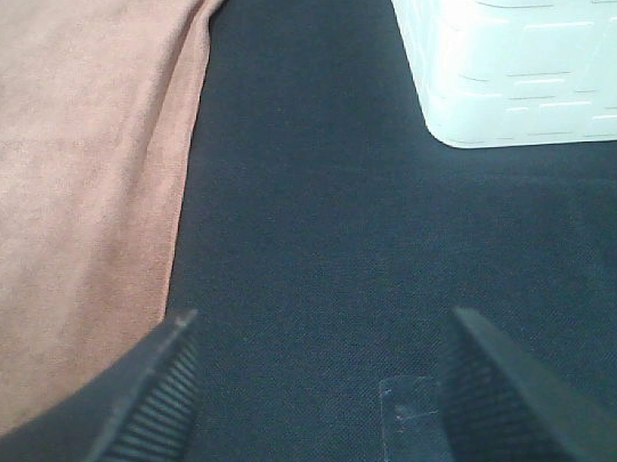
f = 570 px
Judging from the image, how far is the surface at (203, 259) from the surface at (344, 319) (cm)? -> 10.3 centimetres
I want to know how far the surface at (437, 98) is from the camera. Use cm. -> 41.4 centimetres
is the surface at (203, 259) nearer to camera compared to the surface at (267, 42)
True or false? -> true
